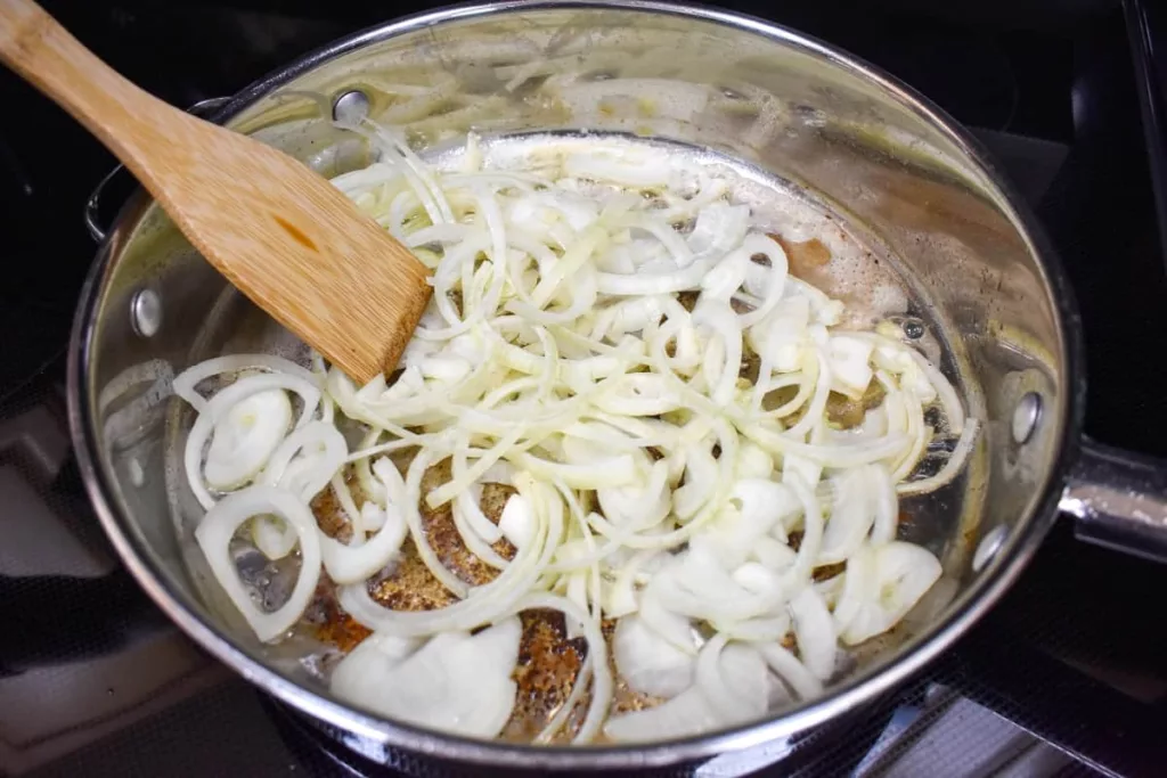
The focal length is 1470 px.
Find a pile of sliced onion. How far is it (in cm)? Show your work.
Pixel: (588, 451)
Opposite edges: (197, 417), (956, 475)
Size in the image = √((956 − 197)² + (475 − 417)²) = 761 px
Physical size ≈ 21.7 cm
Distance = focal length × physical size / size in the image = 1470 × 21.7 / 761 = 41.9 cm
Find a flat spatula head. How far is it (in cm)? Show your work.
Pixel: (294, 247)
Opposite edges: (176, 147), (406, 341)
Size in the image = √((406 − 176)² + (341 − 147)²) = 301 px
Physical size ≈ 8.6 cm
Distance = focal length × physical size / size in the image = 1470 × 8.6 / 301 = 42.0 cm
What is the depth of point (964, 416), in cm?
45.2
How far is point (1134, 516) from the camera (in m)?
0.351
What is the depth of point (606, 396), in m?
0.423
